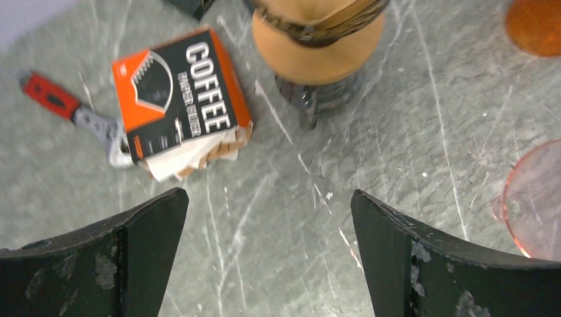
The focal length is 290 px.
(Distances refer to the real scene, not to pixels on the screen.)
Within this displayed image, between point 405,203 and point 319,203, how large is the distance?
98mm

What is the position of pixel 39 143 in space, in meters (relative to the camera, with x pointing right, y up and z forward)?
(-0.352, 0.024, 0.413)

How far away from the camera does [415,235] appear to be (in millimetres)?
86

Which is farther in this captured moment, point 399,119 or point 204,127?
point 399,119

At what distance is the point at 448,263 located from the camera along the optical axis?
64mm

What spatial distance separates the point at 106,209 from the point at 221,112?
21.4cm

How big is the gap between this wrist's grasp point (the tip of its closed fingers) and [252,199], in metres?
0.208

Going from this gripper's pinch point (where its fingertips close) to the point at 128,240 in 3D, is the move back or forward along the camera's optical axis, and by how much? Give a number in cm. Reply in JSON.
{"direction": "back", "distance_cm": 5.8}

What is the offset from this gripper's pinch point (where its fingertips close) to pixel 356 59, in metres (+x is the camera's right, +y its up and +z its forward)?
(0.073, 0.106, 0.100)

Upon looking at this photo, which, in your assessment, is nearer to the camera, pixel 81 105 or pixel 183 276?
pixel 183 276

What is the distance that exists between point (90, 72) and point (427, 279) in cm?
49.7

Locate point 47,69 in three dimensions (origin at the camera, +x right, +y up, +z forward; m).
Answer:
(-0.355, 0.140, 0.432)

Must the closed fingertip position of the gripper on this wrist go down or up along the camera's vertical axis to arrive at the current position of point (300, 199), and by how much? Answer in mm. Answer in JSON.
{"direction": "down", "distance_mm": 29}

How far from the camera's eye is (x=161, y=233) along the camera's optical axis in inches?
4.62

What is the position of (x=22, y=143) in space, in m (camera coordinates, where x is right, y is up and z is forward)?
(-0.381, 0.025, 0.417)

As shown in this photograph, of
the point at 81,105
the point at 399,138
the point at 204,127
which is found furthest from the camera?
the point at 81,105

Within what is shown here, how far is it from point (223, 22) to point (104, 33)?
18.9 centimetres

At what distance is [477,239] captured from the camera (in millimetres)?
309

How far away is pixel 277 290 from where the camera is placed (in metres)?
0.332

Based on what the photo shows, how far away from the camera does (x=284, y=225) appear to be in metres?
0.342

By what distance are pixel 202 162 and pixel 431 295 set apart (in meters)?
0.307

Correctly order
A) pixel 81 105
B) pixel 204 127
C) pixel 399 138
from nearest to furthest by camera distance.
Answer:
pixel 204 127, pixel 399 138, pixel 81 105

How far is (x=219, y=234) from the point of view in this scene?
1.157 feet

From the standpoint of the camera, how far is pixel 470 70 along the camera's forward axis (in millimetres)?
337

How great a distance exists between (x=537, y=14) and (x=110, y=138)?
1.798 feet

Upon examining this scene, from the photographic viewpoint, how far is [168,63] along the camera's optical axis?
0.335m
